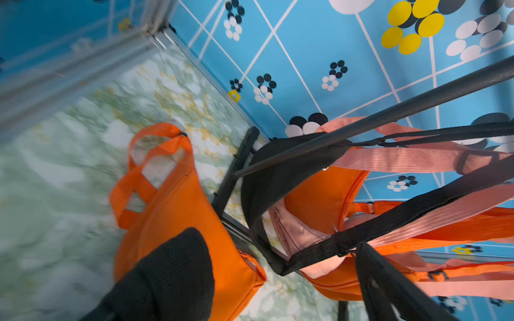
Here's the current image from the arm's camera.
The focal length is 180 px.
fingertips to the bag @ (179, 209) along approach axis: 17 cm
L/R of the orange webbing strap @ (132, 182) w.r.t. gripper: left
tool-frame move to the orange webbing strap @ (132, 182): left by 21 cm, down by 9 cm and forward by 18 cm
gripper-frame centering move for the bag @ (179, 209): left by 15 cm and down by 13 cm
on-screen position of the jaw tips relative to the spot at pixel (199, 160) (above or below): below
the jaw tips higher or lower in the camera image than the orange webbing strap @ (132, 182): lower
